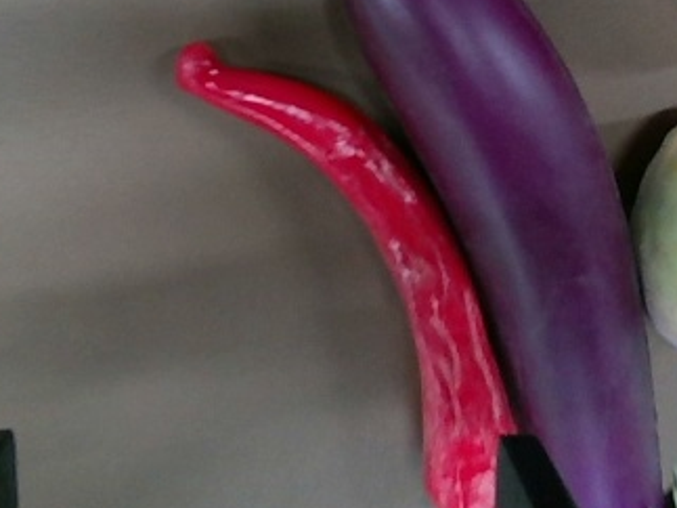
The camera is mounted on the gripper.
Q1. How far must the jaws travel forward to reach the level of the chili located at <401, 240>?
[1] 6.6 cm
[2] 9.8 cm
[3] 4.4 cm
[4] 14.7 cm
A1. [3]

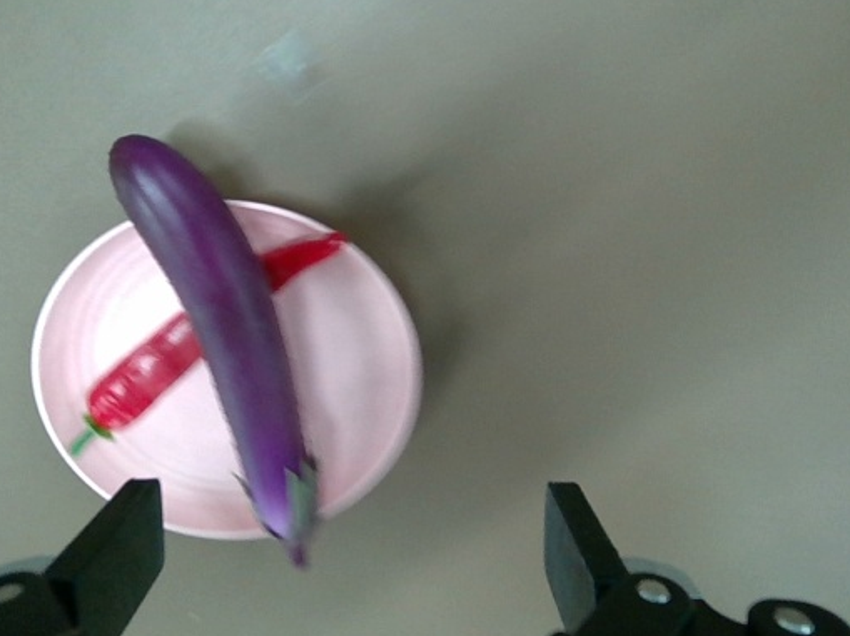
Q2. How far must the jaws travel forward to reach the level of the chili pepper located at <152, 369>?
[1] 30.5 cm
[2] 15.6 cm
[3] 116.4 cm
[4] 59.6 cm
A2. [2]

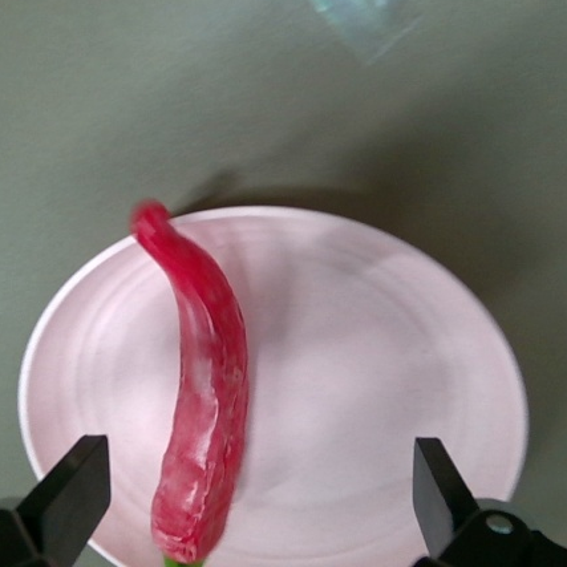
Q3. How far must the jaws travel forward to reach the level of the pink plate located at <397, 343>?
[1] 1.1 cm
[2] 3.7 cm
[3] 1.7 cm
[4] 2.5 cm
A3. [2]

